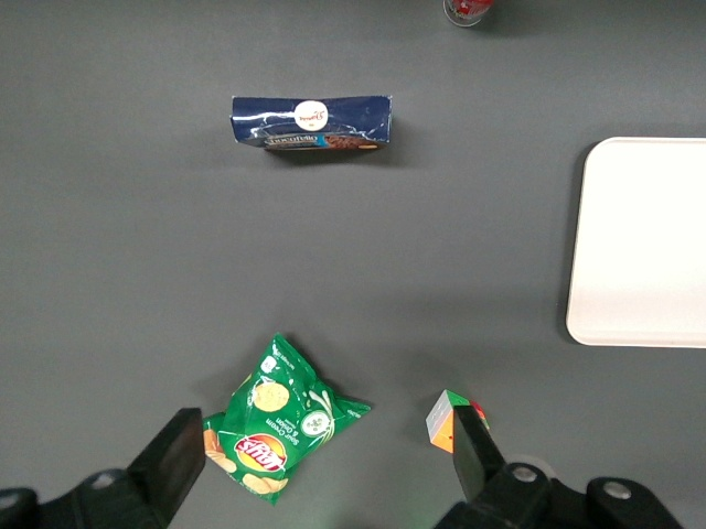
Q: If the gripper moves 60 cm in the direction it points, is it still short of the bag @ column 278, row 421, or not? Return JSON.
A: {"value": false}
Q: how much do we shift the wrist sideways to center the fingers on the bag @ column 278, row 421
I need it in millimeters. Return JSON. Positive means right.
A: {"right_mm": -85}
